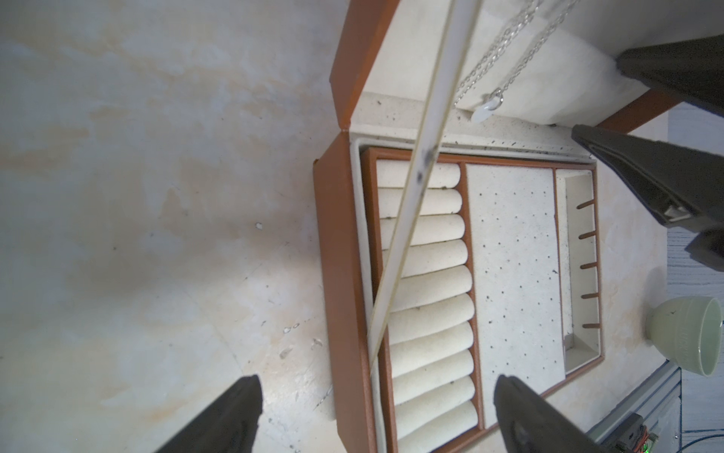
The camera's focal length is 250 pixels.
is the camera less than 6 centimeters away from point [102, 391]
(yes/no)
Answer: no
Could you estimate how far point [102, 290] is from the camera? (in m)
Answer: 0.120 meters
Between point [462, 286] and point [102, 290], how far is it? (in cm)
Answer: 18.0 centimeters
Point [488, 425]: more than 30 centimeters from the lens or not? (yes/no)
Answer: no
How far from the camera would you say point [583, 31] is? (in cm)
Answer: 12.2 centimeters
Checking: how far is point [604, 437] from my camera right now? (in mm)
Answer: 357 millimeters
